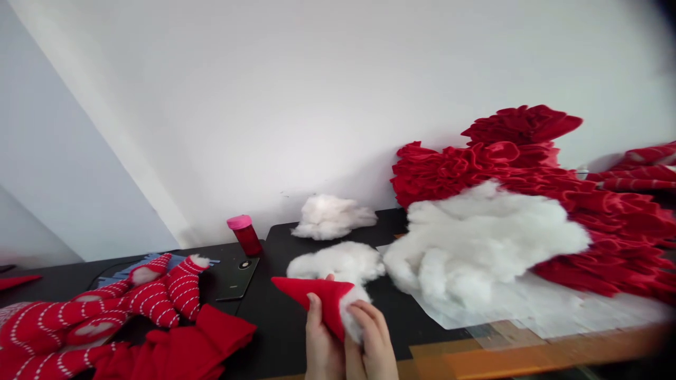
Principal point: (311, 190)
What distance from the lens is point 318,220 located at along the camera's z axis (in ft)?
1.988

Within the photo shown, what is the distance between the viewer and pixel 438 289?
33.5cm

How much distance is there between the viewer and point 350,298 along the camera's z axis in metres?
0.255

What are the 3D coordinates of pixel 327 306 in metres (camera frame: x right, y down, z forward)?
(0.024, 0.229, 0.249)

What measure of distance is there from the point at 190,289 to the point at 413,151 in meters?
0.886

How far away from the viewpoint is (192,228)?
75.6cm

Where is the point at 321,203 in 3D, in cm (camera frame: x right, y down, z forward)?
(3.6, 5.7, 58.2)

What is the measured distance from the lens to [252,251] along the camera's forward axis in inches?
23.00

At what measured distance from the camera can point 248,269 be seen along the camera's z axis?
0.511 m

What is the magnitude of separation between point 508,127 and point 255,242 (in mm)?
923

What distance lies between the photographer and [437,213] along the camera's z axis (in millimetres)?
437

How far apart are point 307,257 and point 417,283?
10.45 inches

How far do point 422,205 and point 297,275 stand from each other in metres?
0.431

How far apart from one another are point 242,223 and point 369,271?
40.1 centimetres

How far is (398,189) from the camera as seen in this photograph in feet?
2.201

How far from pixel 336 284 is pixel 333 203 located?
0.349 metres

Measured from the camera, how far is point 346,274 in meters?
0.381

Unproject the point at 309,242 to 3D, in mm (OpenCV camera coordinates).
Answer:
(-5, 258, 623)
